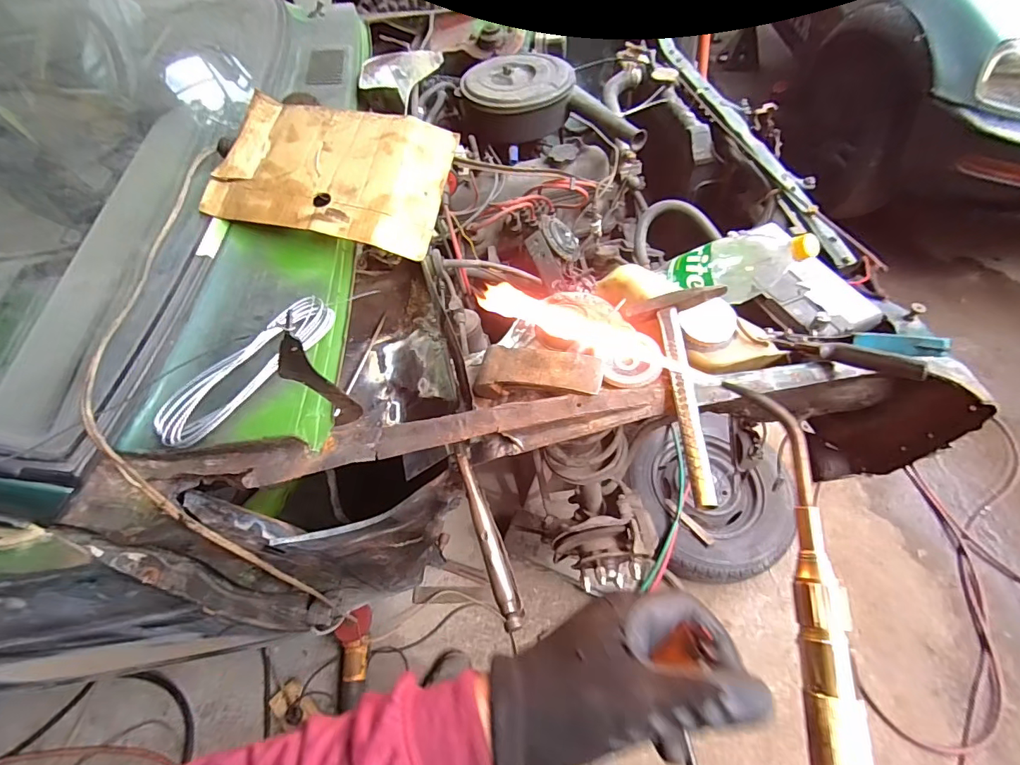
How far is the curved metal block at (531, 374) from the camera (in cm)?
55.1
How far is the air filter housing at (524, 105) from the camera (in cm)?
101.4
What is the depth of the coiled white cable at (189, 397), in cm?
49.2
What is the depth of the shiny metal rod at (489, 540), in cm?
47.2
